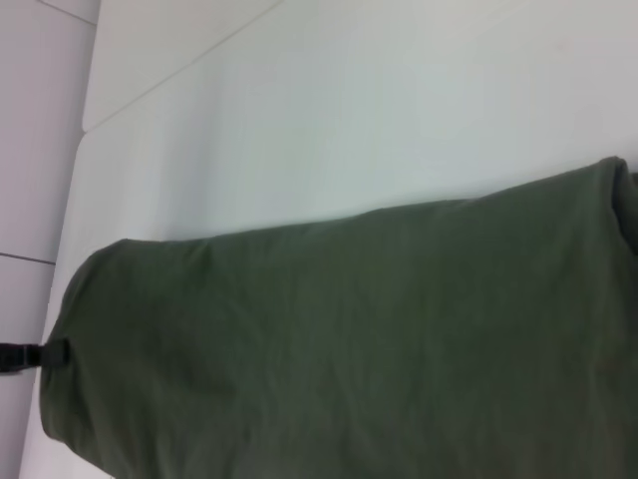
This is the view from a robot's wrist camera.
- lens-to-surface at (360, 349) distance (cm): 37.3
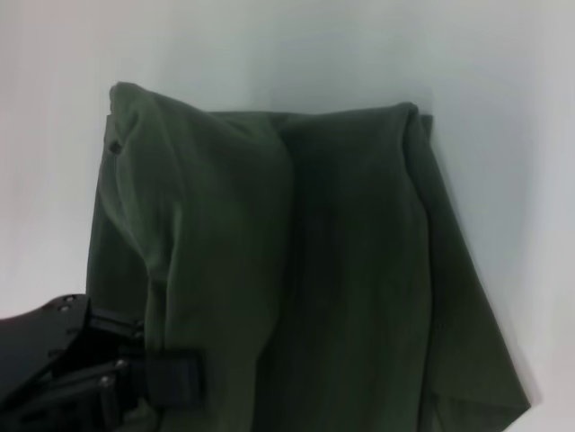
- lens-to-surface at (137, 45) distance (cm): 40.6
